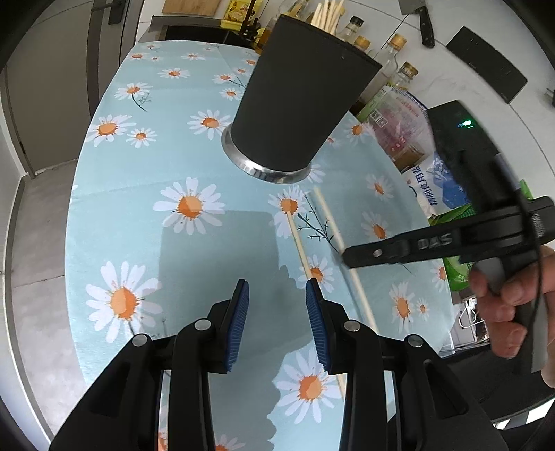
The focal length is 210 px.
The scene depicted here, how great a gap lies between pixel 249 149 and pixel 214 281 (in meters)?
0.136

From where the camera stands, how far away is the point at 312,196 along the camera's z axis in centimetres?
24.4

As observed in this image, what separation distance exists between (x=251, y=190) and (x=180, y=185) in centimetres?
7.1

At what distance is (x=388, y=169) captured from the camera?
329 millimetres

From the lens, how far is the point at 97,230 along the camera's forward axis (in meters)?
0.127

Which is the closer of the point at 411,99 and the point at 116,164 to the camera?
the point at 116,164

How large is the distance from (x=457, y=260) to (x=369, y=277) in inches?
8.73

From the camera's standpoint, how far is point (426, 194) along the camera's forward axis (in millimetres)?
296

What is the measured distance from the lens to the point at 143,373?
5.0 centimetres

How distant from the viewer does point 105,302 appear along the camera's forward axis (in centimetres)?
11.0

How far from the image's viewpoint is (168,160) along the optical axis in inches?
7.38

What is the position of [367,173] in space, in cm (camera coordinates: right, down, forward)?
(15.0, -10.0, 33.3)

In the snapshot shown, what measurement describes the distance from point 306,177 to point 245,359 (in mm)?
209

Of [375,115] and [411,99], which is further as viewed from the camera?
[375,115]

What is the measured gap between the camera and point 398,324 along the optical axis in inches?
8.15

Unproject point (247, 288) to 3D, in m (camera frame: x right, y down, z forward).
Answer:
(-0.018, 0.032, 0.119)

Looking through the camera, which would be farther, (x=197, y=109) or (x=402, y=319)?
(x=197, y=109)

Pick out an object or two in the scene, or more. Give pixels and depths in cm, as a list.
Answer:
- black holder (299, 104): 15.8 cm
